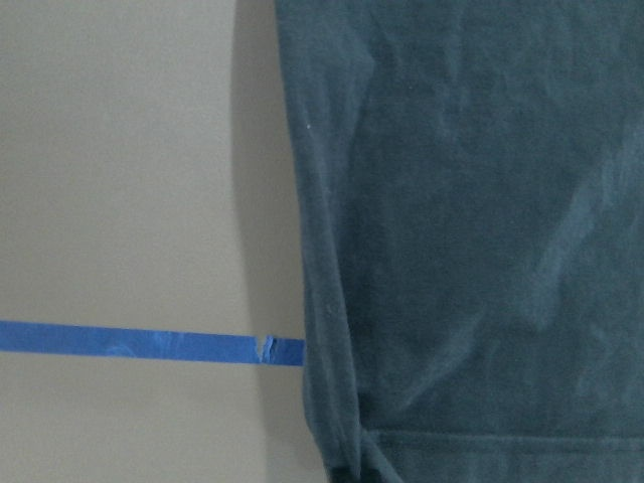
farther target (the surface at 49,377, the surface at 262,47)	the surface at 262,47
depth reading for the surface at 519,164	205 millimetres
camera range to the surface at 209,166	174 millimetres
